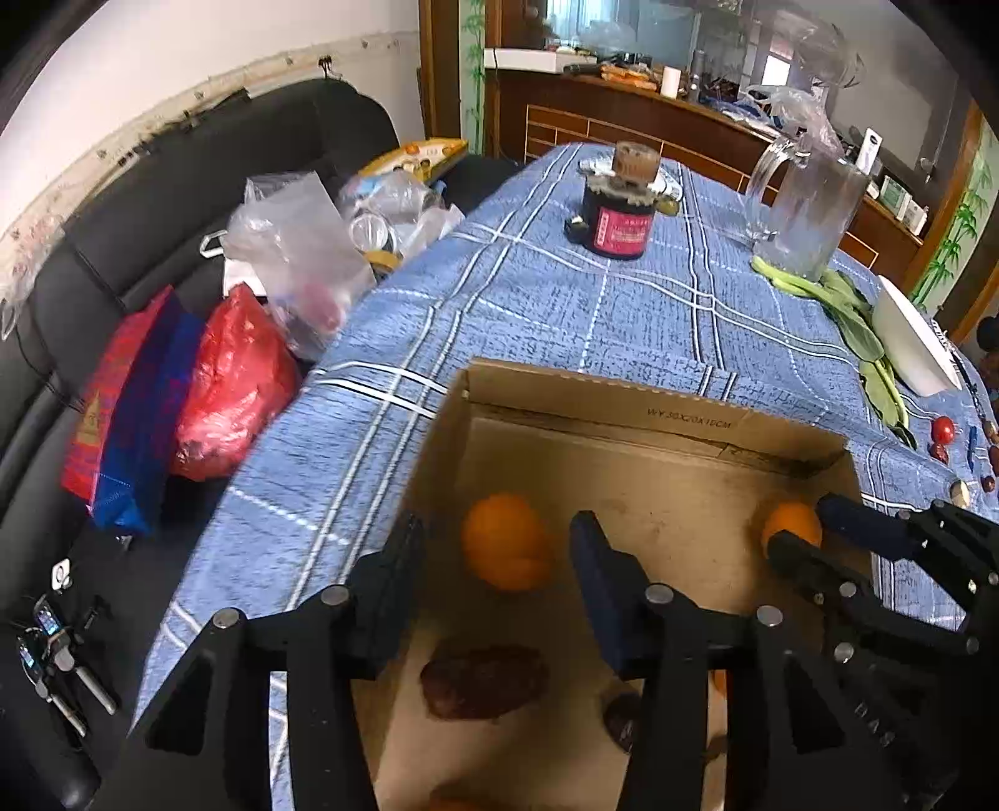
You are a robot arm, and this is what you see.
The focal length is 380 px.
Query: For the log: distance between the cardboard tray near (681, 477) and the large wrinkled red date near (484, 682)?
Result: 127 mm.
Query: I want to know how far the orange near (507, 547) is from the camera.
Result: 121 mm.
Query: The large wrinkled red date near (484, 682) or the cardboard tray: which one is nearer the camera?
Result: The large wrinkled red date.
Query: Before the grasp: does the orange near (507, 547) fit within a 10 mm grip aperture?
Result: No.
